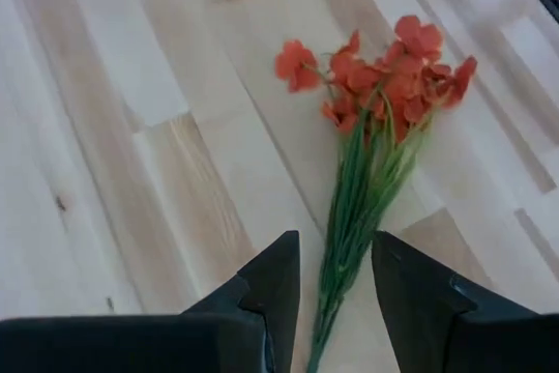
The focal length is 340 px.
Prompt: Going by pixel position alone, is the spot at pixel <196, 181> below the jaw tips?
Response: No.

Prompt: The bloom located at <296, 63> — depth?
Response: The bloom located at <296, 63> appears at a camera distance of 0.258 m.

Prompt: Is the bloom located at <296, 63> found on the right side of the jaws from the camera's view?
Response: no

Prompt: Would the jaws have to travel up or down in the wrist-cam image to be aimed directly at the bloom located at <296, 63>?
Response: From the wrist cam's viewpoint, getting the tool on the bloom located at <296, 63> means going up.

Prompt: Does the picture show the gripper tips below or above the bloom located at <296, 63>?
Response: In the picture, the gripper tips are below the bloom located at <296, 63>.

